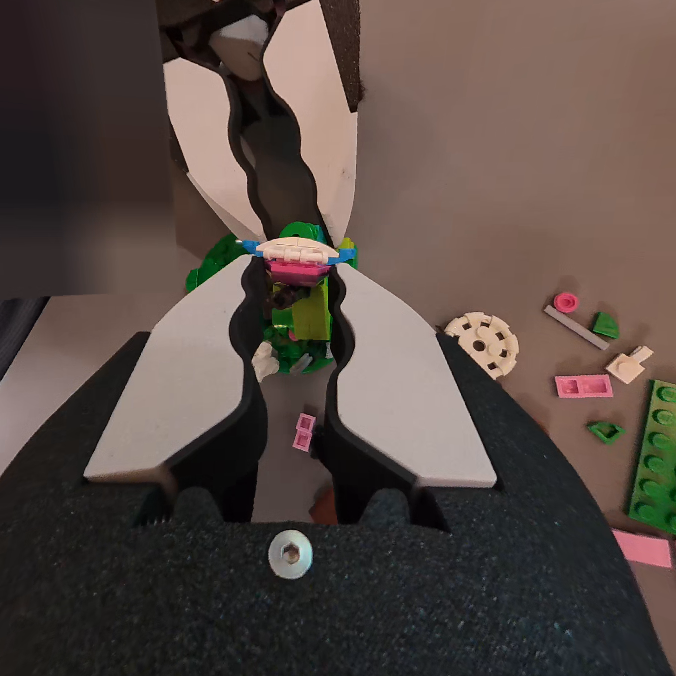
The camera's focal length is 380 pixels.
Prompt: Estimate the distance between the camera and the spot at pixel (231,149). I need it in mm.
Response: 143 mm

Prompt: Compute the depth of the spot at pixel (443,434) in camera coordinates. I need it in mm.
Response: 75 mm

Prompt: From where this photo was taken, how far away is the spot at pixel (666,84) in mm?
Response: 154 mm

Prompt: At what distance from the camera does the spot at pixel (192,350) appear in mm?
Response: 84 mm

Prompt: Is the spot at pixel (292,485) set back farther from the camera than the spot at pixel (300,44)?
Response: yes

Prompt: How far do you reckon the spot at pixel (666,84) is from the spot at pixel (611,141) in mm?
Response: 28 mm

